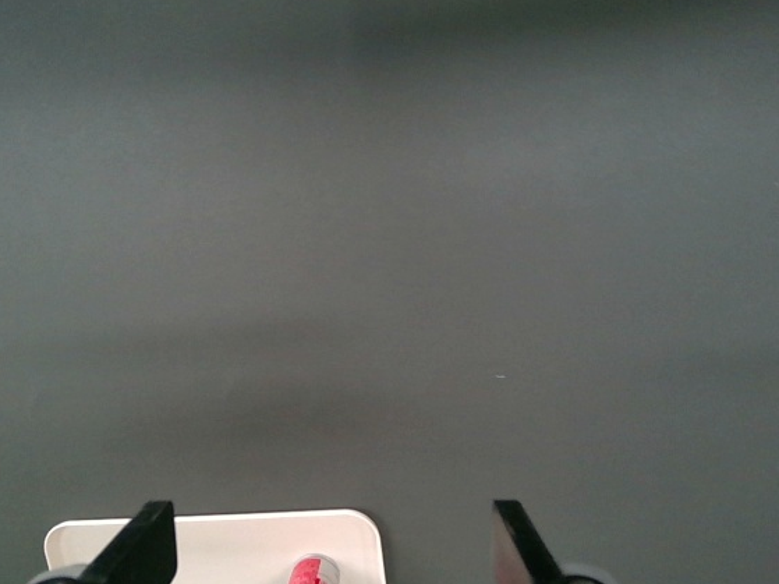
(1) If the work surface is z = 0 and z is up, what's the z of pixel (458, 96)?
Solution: 0.0 centimetres
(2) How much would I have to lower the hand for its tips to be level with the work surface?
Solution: 35.7 centimetres
